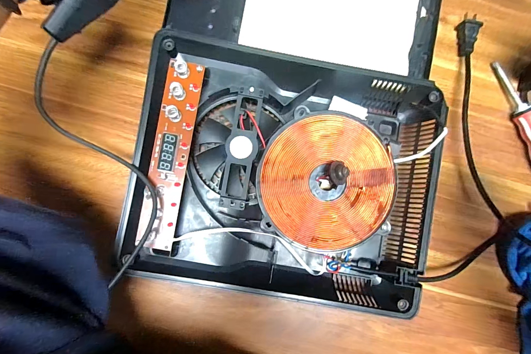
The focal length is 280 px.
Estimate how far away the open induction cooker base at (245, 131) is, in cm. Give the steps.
Endpoints: (134, 149), (434, 199)
Actual span: about 36.3 cm
Span in the image = sqrt((434 - 134)^2 + (199 - 149)^2) = 304 px
Distance from the camera = focal length * actual span / span in the image = 280 * 36.3 / 304 = 33.4 cm
